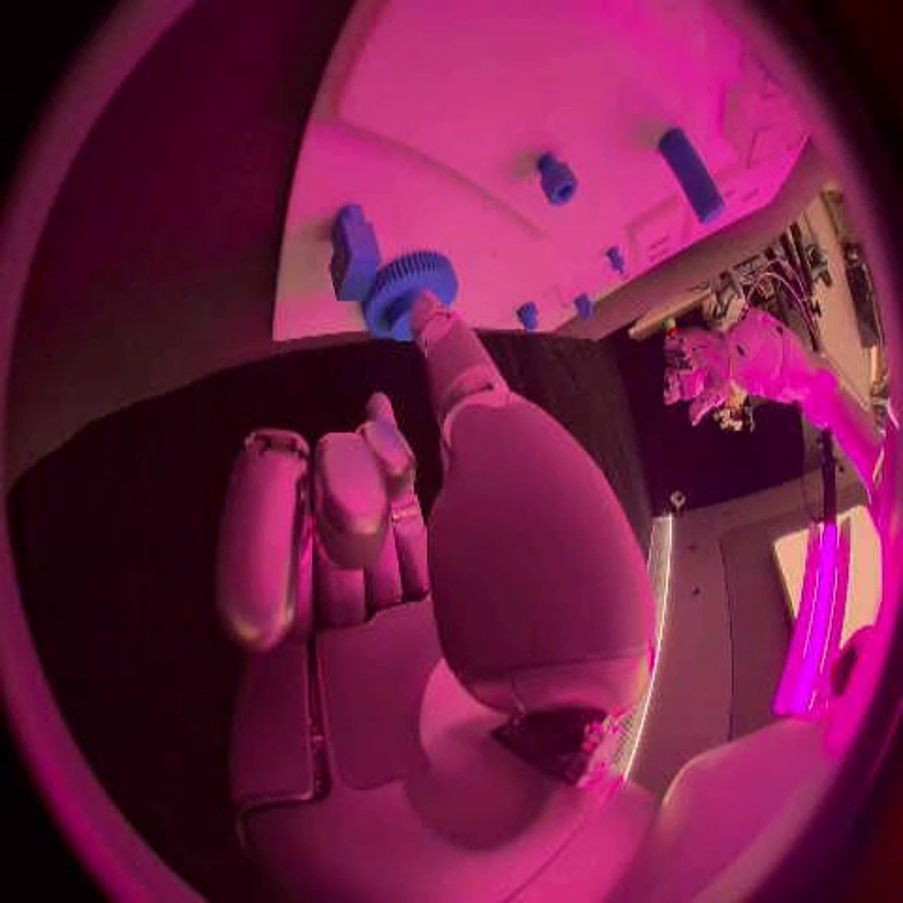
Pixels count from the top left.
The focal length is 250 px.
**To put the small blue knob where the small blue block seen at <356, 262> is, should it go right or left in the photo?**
Left.

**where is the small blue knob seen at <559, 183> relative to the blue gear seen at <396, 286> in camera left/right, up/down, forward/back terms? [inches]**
2.8 inches right, 0.4 inches up, 2.2 inches back.

